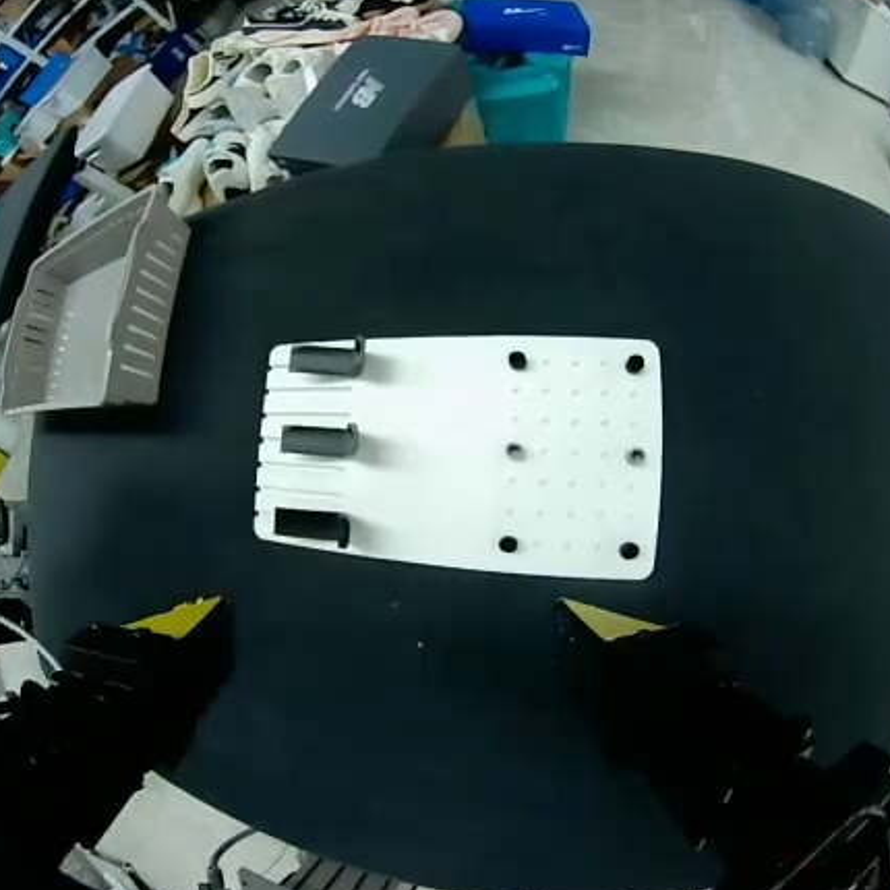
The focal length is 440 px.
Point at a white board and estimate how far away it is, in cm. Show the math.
Position in the image: (483, 458)
Edges: (455, 566), (465, 338)
Span in pixels = √((465 − 455)² + (566 − 338)²) = 228 px
Actual span ≈ 15.7 cm
Depth = focal length × actual span / span in pixels = 440 × 15.7 / 228 = 30.3 cm
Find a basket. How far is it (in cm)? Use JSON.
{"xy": [92, 313], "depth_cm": 48.8}
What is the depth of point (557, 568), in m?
0.261
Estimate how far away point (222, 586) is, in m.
0.357
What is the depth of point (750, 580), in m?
0.218
